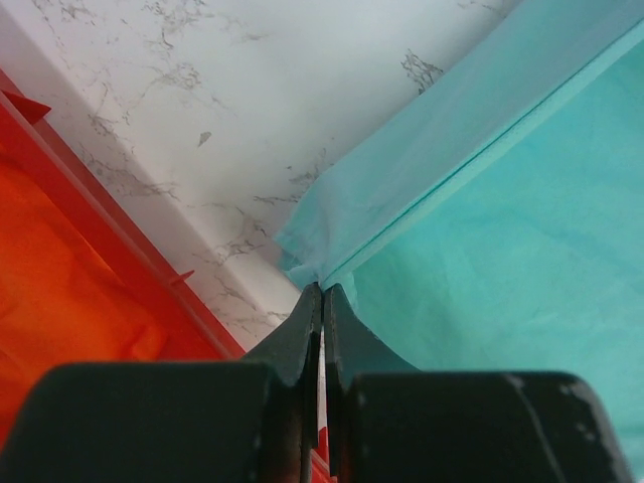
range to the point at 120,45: 0.27 m
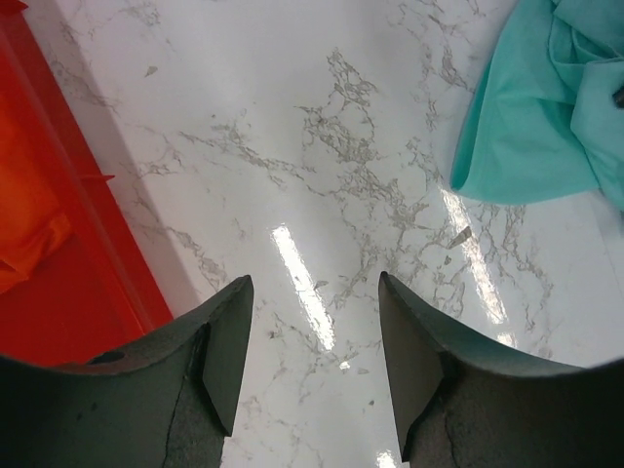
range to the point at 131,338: 0.27 m
